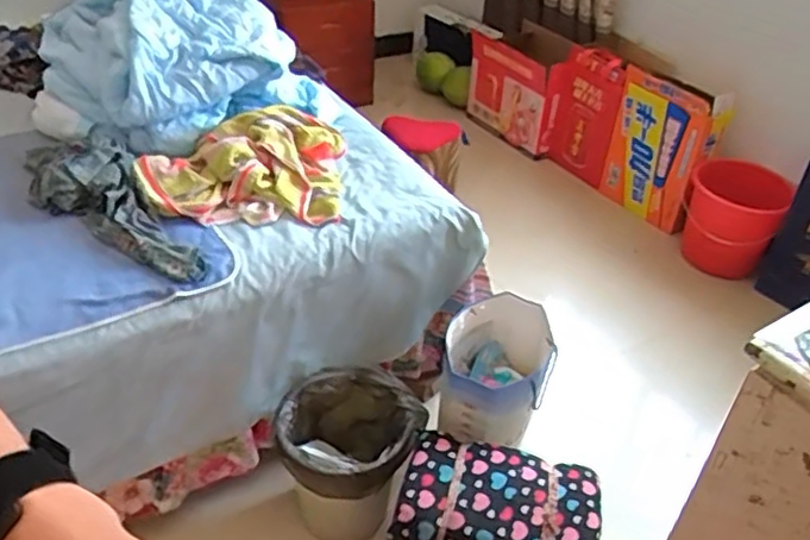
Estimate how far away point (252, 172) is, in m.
1.458
